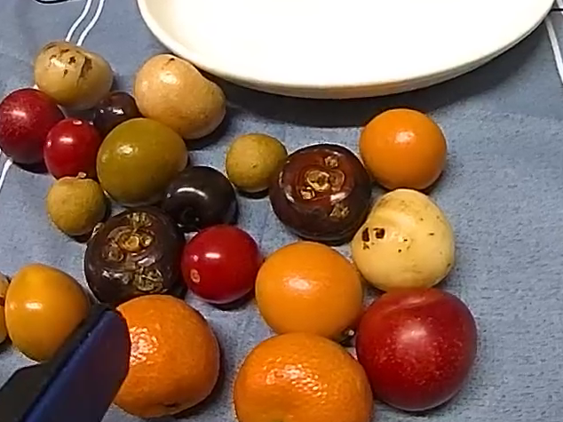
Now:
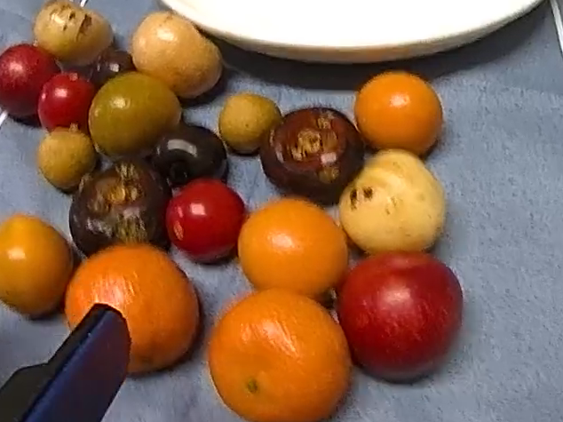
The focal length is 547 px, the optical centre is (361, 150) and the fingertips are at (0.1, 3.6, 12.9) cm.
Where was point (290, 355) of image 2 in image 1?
[313, 395]
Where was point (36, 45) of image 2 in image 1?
[37, 90]
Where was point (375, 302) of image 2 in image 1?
[392, 340]
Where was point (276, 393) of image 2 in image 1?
out of view
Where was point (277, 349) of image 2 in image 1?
[300, 390]
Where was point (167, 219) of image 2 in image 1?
[182, 266]
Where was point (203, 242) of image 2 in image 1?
[220, 287]
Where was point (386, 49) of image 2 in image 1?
[388, 84]
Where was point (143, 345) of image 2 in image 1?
[168, 392]
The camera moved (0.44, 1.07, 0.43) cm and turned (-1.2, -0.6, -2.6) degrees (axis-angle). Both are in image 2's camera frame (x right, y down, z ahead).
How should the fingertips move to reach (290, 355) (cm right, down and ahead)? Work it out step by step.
Same point in image 1: (313, 395)
Lens distortion: too large to triangulate
Depth by eye: about 14.6 cm
Right of the camera: about -2.0 cm
Down from the camera: about 5.8 cm
From the fingertips = (right, down, depth) - fingertips = (-2.0, 5.8, 14.6) - (0.1, 3.6, 12.9) = (-2.1, 2.2, 1.7) cm
Is that point where the fingertips would close? no
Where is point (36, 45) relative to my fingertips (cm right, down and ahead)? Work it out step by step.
Same point in image 1: (37, 90)
Lens distortion: too large to triangulate
Depth by eye: about 24.5 cm
Right of the camera: about -16.9 cm
Down from the camera: about -5.5 cm
From the fingertips = (right, down, depth) - fingertips = (-16.9, -5.5, 24.5) - (0.1, 3.6, 12.9) = (-17.0, -9.1, 11.6) cm
Is that point where the fingertips would close? no
